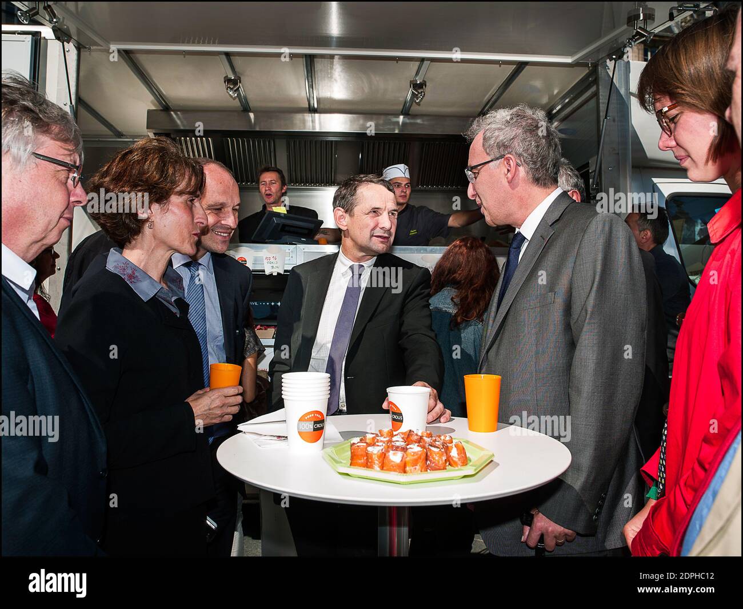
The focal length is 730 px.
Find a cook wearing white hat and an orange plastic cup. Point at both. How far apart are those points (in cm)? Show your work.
Cook wearing white hat: pixel (420, 215), depth ≈ 380.2 cm
Orange plastic cup: pixel (482, 401), depth ≈ 143.4 cm
Difference in the image plane ≈ 65.7 cm
Depth difference = 380.2 − 143.4 = 236.8 cm
Distance = √(difference in the image plane² + depth difference²) = √(65.7² + 236.8²) = 245.7 cm
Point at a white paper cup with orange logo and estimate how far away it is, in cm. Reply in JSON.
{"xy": [305, 422], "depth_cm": 129.6}
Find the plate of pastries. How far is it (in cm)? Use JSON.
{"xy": [407, 457], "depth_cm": 116.3}
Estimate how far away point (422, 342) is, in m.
1.924
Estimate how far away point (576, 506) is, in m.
1.427
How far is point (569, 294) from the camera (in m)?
1.499
